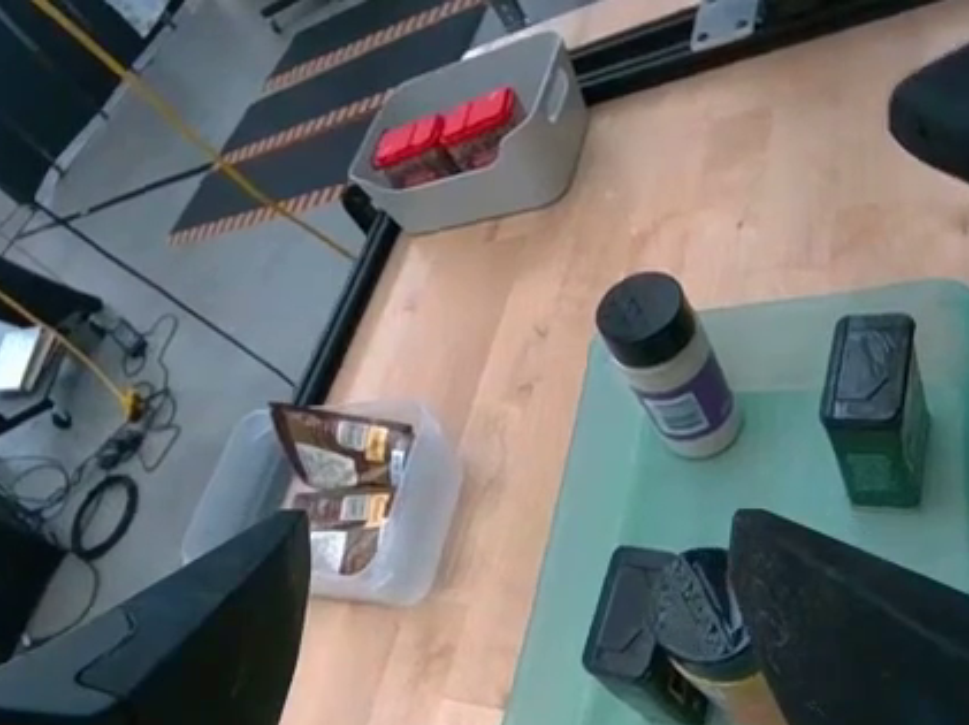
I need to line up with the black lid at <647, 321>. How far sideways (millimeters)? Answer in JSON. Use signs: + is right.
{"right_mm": 85}
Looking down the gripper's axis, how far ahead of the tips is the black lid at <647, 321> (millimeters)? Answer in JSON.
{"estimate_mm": 253}
